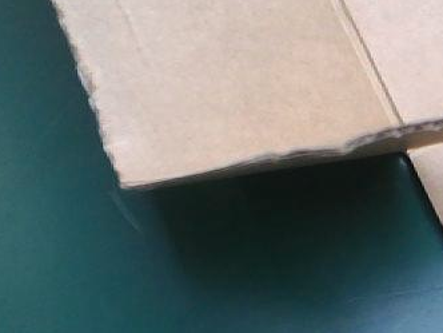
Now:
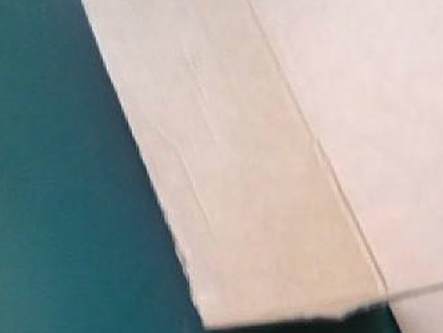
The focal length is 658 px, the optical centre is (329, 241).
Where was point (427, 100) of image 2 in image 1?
out of view
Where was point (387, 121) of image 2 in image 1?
out of view
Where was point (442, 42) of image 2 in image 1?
out of view
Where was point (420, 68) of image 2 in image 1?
out of view
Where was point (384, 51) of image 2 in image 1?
out of view
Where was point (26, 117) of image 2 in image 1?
out of view
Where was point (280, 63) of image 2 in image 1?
out of view
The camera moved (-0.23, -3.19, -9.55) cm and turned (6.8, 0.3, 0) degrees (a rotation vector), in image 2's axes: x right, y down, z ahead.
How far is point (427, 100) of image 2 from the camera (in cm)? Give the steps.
In image 1: out of view, so can't triangulate
Estimated depth ≈ 36.1 cm
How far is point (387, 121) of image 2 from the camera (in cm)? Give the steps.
In image 1: out of view, so can't triangulate
Estimated depth ≈ 35.7 cm
